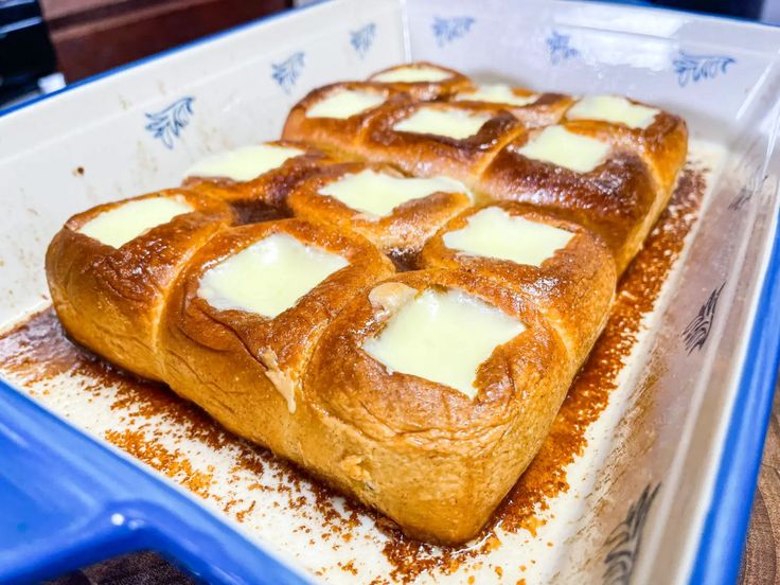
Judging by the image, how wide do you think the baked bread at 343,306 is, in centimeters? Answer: 18.2 cm
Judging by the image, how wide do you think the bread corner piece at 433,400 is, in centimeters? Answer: 6.5 cm
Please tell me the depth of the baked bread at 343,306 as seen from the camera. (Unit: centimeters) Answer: Estimated at 28.5 cm.
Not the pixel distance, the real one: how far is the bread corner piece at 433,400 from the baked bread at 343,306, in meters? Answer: Estimated: 0.045 m.
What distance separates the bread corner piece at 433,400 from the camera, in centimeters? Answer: Approximately 25.7 cm.
